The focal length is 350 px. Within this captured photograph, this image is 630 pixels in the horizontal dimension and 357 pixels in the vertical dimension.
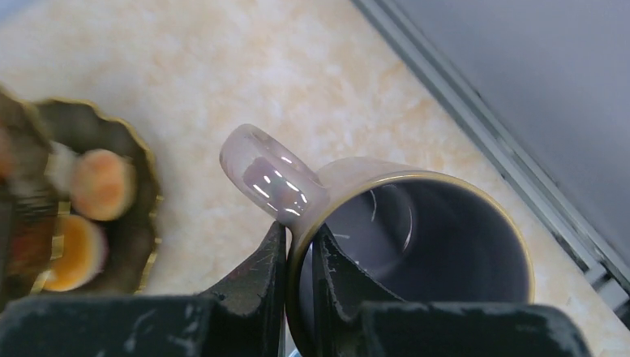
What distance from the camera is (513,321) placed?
3.3 cm

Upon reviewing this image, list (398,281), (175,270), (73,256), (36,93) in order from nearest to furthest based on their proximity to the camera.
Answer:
(398,281) < (73,256) < (175,270) < (36,93)

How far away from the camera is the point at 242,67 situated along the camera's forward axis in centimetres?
39.4

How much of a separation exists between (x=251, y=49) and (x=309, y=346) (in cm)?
35.5

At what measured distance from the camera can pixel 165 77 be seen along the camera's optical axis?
396 millimetres

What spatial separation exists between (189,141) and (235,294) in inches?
13.08

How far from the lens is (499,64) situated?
13.78 inches

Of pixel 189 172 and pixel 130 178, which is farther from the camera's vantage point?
pixel 189 172

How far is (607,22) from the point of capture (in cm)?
24.2

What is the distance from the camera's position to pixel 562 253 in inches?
13.23

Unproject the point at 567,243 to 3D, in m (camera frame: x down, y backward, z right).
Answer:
(0.064, -0.344, 0.249)

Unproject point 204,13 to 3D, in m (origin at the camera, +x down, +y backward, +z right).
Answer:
(-0.195, -0.411, -0.130)

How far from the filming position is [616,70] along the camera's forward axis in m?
0.256

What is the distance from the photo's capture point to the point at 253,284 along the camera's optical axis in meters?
0.082

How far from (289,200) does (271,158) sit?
0.063 ft

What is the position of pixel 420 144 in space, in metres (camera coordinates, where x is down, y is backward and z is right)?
(-0.035, -0.365, 0.109)

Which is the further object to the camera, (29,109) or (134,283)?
(134,283)

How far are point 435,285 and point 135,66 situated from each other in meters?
0.397

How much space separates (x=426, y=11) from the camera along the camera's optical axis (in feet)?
1.300

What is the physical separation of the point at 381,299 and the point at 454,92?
35.8 cm

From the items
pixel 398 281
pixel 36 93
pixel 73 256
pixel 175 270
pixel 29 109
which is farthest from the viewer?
pixel 36 93

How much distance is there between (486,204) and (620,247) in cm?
31.8

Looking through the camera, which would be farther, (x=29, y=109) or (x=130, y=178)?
(x=130, y=178)
